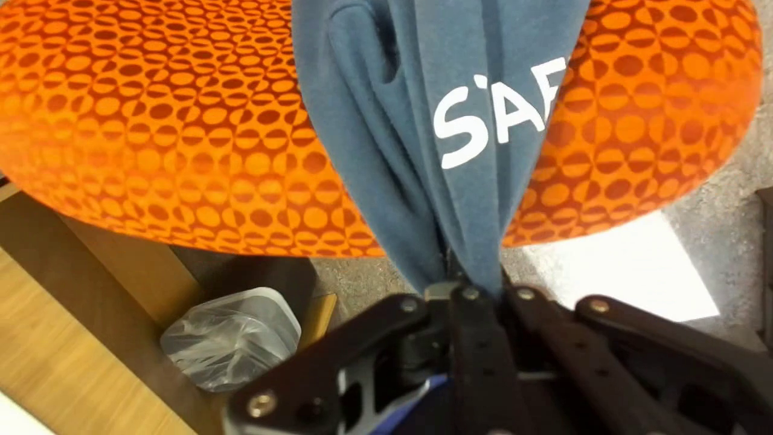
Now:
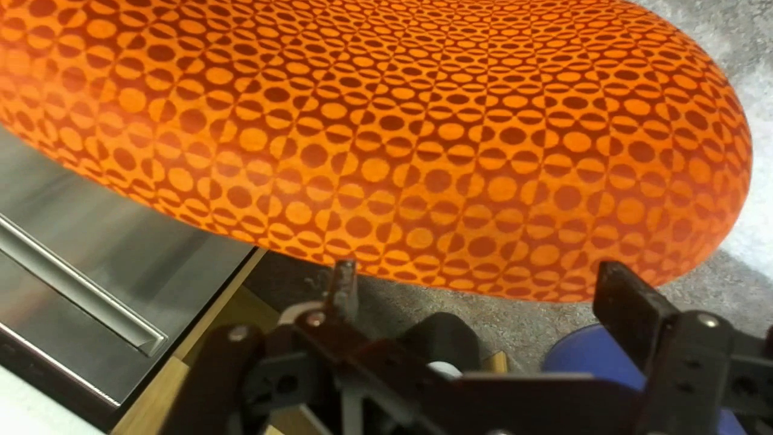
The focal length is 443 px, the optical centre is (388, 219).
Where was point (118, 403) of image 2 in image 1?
out of view
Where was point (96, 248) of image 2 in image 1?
out of view
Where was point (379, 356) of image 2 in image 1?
on the gripper
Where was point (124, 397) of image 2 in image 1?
out of view
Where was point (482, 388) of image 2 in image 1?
on the gripper
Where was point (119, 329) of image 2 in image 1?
out of view
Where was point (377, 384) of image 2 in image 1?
on the gripper
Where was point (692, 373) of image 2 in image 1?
on the gripper
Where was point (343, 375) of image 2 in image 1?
on the gripper
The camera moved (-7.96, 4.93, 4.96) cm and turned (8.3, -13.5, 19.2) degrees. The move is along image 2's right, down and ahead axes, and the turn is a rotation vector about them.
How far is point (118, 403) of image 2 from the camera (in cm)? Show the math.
Match in image 1: out of view, so can't triangulate
Depth by eye ≈ 55.4 cm
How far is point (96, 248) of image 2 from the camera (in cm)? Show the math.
Match in image 1: out of view, so can't triangulate
Depth by eye ≈ 65.8 cm
